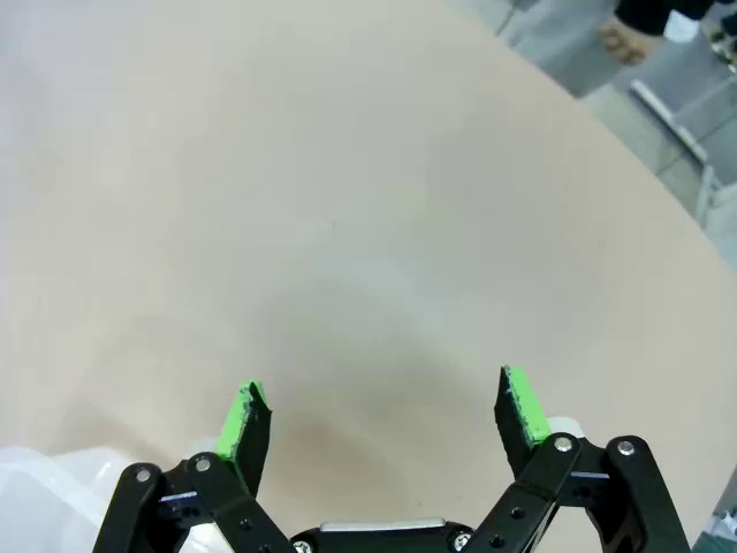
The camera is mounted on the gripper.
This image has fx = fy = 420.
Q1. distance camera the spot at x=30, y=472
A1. About 0.203 m

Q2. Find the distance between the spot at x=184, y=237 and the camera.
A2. About 0.236 m

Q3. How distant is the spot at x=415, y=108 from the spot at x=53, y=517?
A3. About 0.389 m

